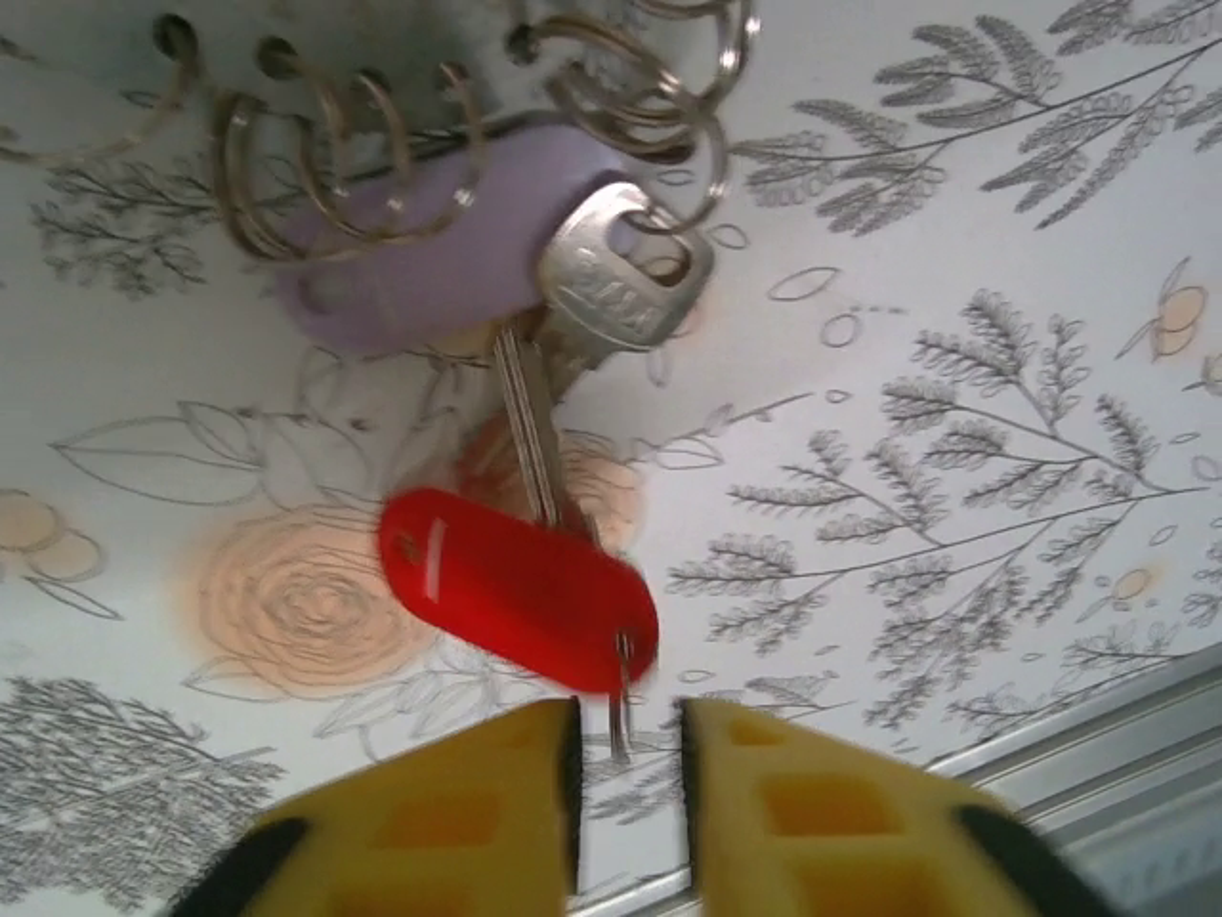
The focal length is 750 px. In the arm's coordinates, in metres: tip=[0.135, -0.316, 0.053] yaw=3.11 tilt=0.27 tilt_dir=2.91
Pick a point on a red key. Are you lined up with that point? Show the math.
Red key: at (516, 583)
Where the gripper would land: (618, 694)
Gap right in the image ≈ -0.010 m
Gap up in the image ≈ 0.013 m
Image right, in the arm's axes = (cos(yaw), sin(yaw)) = (cos(3.11), sin(3.11)) = (-1.000, 0.032)
Image up, in the arm's axes = (-sin(yaw), cos(yaw)) = (-0.032, -1.000)
Move = gap right × image right + gap up × image up = -0.010 × (-1.000, 0.032) + 0.013 × (-0.032, -1.000) = (0.010, -0.013) m
Target = tip + move = (0.135, -0.316) + (0.010, -0.013) = (0.145, -0.329) m
Distance to move = √(0.010² + (-0.013)²) = 0.016 m
Lined up (within 0.02 m)? 0.016 < 0.02, so yes
